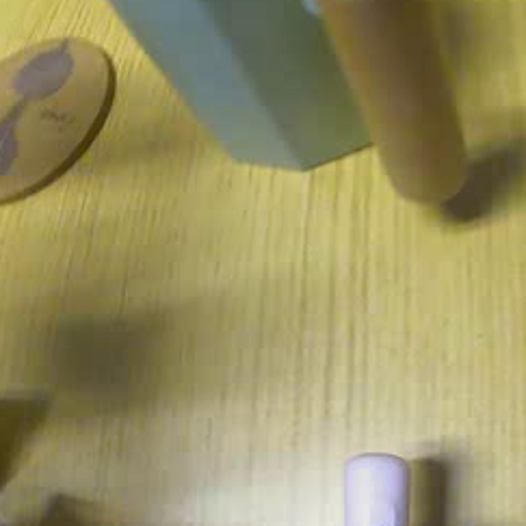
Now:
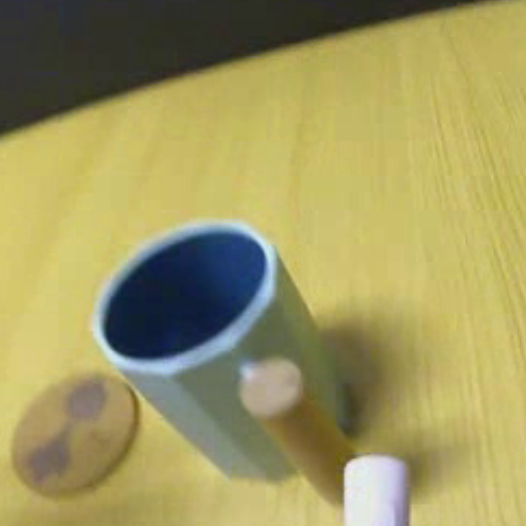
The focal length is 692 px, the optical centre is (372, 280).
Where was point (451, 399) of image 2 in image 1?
out of view
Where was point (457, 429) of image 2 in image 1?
out of view
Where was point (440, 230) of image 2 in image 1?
out of view
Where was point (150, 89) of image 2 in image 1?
out of view
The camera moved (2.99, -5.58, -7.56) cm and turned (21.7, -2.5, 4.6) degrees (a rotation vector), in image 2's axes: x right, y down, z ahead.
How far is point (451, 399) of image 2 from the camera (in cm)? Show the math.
Match in image 1: out of view, so can't triangulate
Estimated depth ≈ 28.2 cm
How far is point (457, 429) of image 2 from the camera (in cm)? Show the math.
Match in image 1: out of view, so can't triangulate
Estimated depth ≈ 27.0 cm
